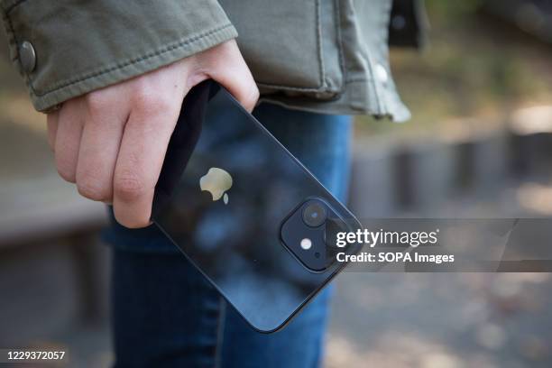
Depth estimate for the black smartphone, please. Give it in cm. Tell me briefly. Answer: It's roughly 49.9 centimetres from the lens.
From the camera, how far is the spot at 169,199? Give it in cm. Tell me briefly. Answer: Around 49.7 centimetres.
How far from the camera would you say the spot at 203,203 is? Give it in cm. Tell me briefly. Answer: Somewhere near 50.3 centimetres.
What's the spatial distance between the spot at 203,203 and the black smartphone at pixel 247,210? Give it in cm. Tell me briefly. Answer: About 2.3 centimetres, straight-line.
Estimate depth: the spot at 222,44. Give it in cm. Tell me briefly. Answer: The spot at 222,44 sits about 46.6 centimetres away.
